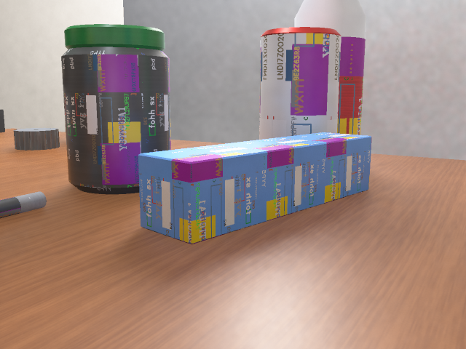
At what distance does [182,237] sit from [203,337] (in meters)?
0.092

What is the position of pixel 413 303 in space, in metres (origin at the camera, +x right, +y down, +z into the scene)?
(0.065, 0.046, 0.169)

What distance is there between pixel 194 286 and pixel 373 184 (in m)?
0.236

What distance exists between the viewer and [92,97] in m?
0.322

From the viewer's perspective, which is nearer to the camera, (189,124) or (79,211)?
(79,211)

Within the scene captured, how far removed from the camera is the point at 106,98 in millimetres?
322

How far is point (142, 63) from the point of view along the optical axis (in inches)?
12.84

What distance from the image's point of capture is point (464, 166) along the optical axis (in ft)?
1.539

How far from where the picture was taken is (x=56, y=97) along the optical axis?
11.732ft

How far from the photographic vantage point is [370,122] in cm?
87.0

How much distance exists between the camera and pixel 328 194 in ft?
1.035

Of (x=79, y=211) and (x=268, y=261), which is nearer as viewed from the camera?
(x=268, y=261)

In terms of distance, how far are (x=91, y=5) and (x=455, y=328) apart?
363.8 cm

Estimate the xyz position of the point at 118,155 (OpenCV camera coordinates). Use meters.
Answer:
(-0.080, -0.013, 0.330)

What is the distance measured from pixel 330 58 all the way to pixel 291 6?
1.933ft

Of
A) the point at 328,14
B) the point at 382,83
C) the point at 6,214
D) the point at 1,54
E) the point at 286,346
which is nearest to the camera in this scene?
the point at 286,346

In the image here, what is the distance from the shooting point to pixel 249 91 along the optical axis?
98.4 centimetres
